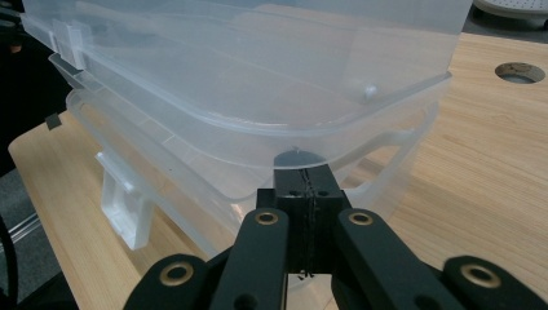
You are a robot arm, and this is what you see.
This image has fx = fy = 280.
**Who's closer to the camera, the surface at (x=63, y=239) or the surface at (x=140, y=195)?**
The surface at (x=140, y=195).

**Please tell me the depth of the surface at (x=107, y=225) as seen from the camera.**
11.6 inches.

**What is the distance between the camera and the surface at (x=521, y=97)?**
12.6 inches.

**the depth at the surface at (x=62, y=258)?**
10.9 inches.

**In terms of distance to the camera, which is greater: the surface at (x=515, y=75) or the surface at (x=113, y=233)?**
The surface at (x=515, y=75).

